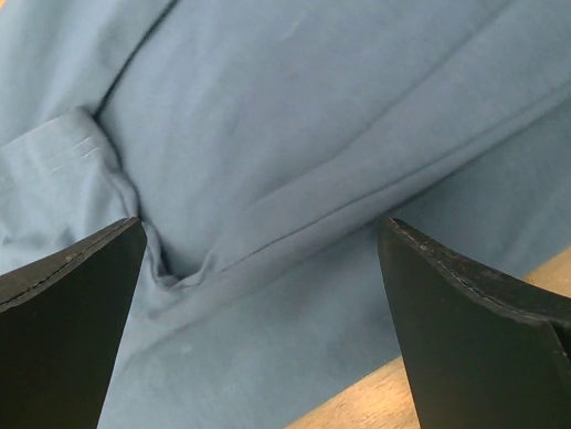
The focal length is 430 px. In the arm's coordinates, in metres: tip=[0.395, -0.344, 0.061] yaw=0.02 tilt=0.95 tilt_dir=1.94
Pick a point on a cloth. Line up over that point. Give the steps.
Cloth: pixel (257, 81)
Going straight down, the gripper lands at: (293, 217)
Gap right in the picture ~ -0.018 m
Gap up in the picture ~ 0.057 m
Picture right, in the arm's axes = (cos(yaw), sin(yaw)) = (cos(0.02), sin(0.02)) = (1.000, 0.020)
Picture up, in the arm's axes = (-sin(yaw), cos(yaw)) = (-0.020, 1.000)
Move = gap right * picture right + gap up * picture up = -0.018 * (1.000, 0.020) + 0.057 * (-0.020, 1.000) = (-0.019, 0.057) m
Goal = tip + move = (0.395, -0.344) + (-0.019, 0.057) = (0.376, -0.287) m
Distance to move = sqrt((-0.019)**2 + 0.057**2) = 0.060 m
Already lined up (within 0.02 m)? 0.060 >= 0.02, so no
